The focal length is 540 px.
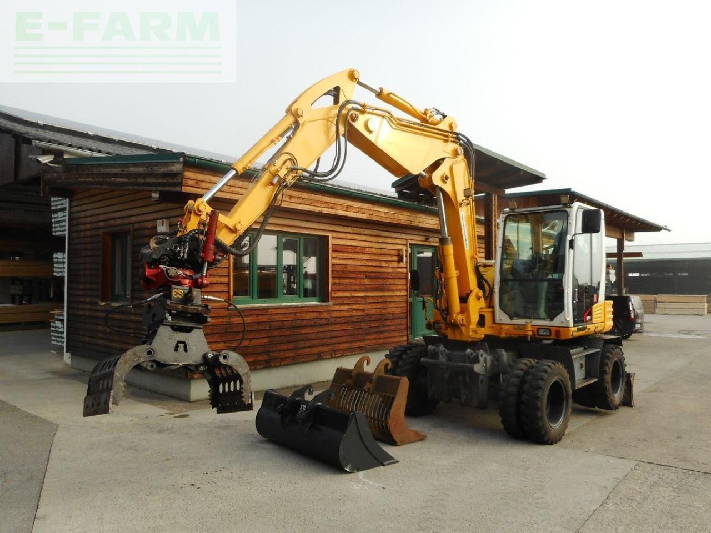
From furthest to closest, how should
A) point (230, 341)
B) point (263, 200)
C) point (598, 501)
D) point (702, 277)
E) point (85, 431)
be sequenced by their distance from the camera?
point (702, 277) → point (230, 341) → point (85, 431) → point (263, 200) → point (598, 501)

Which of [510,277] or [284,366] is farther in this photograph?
[284,366]

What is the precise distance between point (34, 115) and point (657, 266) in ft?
114

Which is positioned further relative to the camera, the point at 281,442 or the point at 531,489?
the point at 281,442

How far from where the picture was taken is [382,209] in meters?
9.84

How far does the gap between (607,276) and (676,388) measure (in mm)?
7943

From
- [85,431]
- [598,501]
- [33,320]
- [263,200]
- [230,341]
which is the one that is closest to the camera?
[598,501]

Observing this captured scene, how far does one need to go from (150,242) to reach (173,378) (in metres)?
4.05

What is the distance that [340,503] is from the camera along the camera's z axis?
4.05m

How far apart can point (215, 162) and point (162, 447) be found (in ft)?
12.1

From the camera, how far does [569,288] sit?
239 inches

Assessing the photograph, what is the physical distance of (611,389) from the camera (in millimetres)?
6930

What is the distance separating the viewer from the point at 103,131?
15820 millimetres

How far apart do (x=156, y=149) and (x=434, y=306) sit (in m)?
8.79

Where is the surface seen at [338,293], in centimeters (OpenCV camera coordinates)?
(-29, 46, 925)

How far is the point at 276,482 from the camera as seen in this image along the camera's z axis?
14.7 ft

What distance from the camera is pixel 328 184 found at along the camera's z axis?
31.8ft

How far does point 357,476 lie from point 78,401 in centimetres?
462

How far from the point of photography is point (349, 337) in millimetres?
9430

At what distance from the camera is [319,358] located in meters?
8.88

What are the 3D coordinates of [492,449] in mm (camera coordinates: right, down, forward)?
(1388, 1847, 5449)

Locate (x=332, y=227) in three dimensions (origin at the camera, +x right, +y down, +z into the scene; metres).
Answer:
(-0.39, -0.66, 9.16)

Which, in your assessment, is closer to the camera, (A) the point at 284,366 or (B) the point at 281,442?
(B) the point at 281,442
